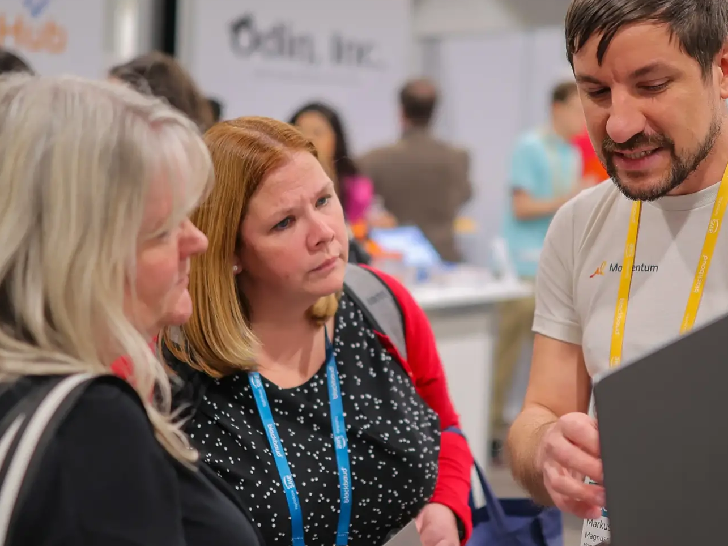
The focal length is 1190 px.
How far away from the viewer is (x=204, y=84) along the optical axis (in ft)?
19.5

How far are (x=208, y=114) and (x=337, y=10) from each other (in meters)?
3.52

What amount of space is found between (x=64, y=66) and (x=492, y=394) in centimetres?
255

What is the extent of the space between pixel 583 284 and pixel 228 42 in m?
4.85

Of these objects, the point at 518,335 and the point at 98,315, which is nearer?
the point at 98,315

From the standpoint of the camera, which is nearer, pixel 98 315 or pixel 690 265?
pixel 98 315

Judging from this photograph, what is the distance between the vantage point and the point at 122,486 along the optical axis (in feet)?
3.15

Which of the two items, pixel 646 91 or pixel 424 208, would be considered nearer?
pixel 646 91

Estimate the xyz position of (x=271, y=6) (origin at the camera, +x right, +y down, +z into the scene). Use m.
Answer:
(-0.48, -1.40, 6.26)

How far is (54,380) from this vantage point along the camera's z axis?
3.27 ft

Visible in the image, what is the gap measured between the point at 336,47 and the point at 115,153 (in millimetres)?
5715

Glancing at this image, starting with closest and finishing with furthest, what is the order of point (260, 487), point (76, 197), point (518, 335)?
point (76, 197), point (260, 487), point (518, 335)

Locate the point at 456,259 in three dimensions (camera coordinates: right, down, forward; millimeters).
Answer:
(491, -71, 6309)

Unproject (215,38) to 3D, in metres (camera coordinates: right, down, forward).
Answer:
(-0.74, -1.17, 5.98)

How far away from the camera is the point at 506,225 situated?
21.1 feet

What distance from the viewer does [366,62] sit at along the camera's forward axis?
6.87m

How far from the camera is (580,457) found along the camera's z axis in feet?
3.90

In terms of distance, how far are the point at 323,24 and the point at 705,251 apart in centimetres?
546

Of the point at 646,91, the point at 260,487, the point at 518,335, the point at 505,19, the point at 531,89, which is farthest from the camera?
the point at 505,19

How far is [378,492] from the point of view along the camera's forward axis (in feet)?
5.81

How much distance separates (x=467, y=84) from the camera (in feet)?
28.4

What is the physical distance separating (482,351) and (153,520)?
3830 mm

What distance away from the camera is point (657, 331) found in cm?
133
